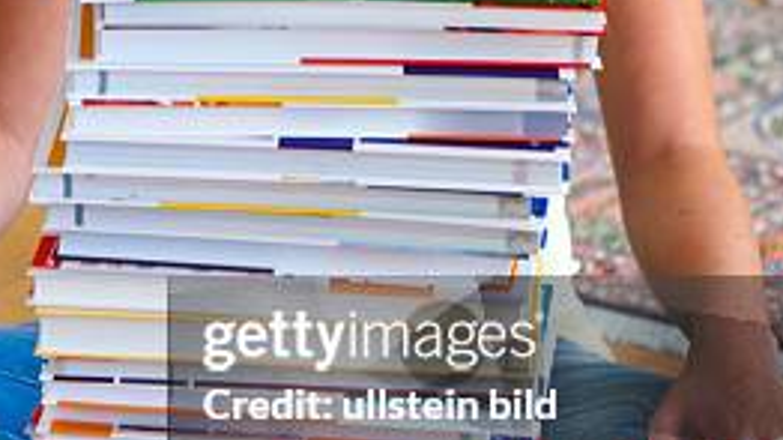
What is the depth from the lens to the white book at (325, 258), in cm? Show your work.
Opposite edges: (56, 249), (540, 270)
Physical span across the line of sight ~ 27.6 cm
Span in pixels = sqrt((540 - 56)**2 + (270 - 249)**2) = 484 px
Focal length ~ 4610 px
Depth = focal length * physical span / span in pixels = 4610 * 27.6 / 484 = 262.9 cm
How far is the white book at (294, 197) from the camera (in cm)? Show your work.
Opposite edges: (38, 187), (549, 210)
Physical span across the line of sight ~ 29.1 cm
Span in pixels = sqrt((549 - 38)**2 + (210 - 187)**2) = 512 px
Depth = focal length * physical span / span in pixels = 4610 * 29.1 / 512 = 262.0 cm
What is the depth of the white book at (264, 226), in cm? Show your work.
Opposite edges: (44, 217), (546, 239)
Physical span across the line of sight ~ 28.6 cm
Span in pixels = sqrt((546 - 44)**2 + (239 - 217)**2) = 502 px
Depth = focal length * physical span / span in pixels = 4610 * 28.6 / 502 = 262.6 cm
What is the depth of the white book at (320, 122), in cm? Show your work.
Opposite edges: (68, 118), (573, 125)
Physical span across the line of sight ~ 28.6 cm
Span in pixels = sqrt((573 - 68)**2 + (125 - 118)**2) = 505 px
Depth = focal length * physical span / span in pixels = 4610 * 28.6 / 505 = 261.1 cm
